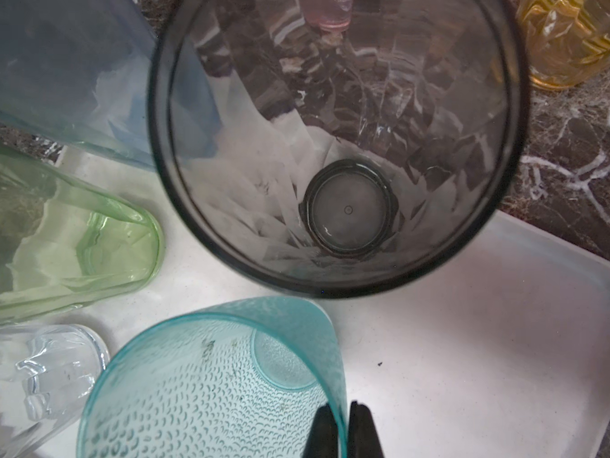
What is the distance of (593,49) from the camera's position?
149 millimetres

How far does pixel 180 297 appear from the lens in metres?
0.217

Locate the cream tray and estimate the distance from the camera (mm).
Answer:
[495,343], 178 mm

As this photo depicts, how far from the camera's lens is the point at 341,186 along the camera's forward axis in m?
0.206

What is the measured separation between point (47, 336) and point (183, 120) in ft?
0.605

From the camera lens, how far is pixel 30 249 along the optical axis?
13.5 centimetres

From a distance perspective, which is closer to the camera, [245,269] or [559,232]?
[245,269]

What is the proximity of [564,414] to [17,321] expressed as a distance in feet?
0.958

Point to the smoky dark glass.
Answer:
(336,131)

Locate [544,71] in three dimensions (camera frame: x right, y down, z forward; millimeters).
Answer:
(150, -92, 180)

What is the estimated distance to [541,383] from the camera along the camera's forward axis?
0.170m

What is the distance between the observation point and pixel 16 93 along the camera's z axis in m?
0.120

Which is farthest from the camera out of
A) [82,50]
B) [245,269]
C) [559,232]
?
[559,232]

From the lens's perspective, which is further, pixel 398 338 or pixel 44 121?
pixel 398 338

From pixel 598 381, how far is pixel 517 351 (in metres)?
0.049

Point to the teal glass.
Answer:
(199, 414)

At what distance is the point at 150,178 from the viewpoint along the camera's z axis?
0.760ft

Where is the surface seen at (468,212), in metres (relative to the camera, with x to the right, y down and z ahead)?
(0.035, -0.003, 0.063)

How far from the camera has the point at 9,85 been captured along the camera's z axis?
4.58 inches

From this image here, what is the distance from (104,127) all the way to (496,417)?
262mm
